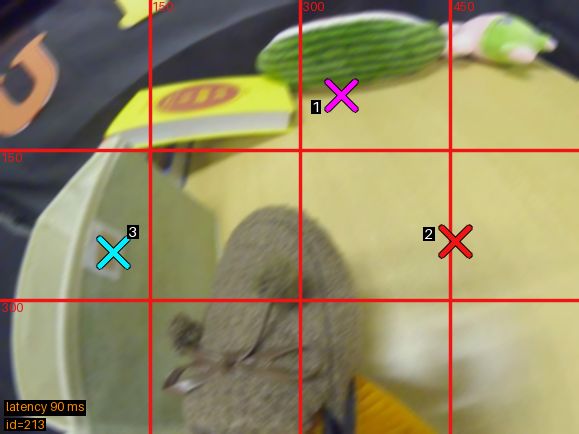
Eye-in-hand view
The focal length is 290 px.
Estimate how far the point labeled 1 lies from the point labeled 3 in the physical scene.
0.399 meters
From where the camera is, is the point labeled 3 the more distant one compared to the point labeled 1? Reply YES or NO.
NO
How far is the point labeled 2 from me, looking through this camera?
0.212 meters
